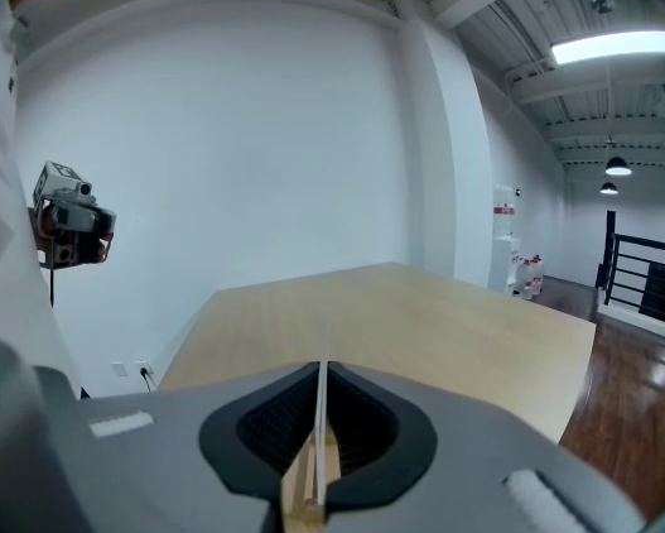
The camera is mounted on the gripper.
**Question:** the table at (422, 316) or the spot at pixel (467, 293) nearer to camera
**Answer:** The table at (422, 316)

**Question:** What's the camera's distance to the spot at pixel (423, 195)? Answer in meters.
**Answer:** 1.197m

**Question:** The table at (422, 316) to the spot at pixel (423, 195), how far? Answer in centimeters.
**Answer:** 101.4cm

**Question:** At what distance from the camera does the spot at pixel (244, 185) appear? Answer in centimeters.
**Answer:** 80.8cm

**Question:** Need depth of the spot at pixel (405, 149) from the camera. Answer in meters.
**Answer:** 1.090m

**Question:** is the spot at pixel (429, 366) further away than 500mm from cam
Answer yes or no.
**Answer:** No

